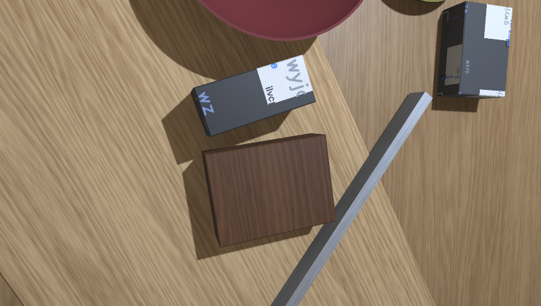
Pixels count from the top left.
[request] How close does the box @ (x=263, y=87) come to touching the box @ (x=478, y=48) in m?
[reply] 0.14
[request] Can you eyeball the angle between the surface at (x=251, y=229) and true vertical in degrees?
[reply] 90
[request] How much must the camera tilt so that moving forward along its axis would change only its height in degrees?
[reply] 15
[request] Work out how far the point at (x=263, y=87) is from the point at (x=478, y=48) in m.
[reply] 0.20
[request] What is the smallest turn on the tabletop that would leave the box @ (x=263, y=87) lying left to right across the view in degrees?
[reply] 18
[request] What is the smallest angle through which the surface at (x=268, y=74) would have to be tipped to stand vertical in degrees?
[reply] 90
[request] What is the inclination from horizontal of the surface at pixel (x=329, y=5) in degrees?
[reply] 49
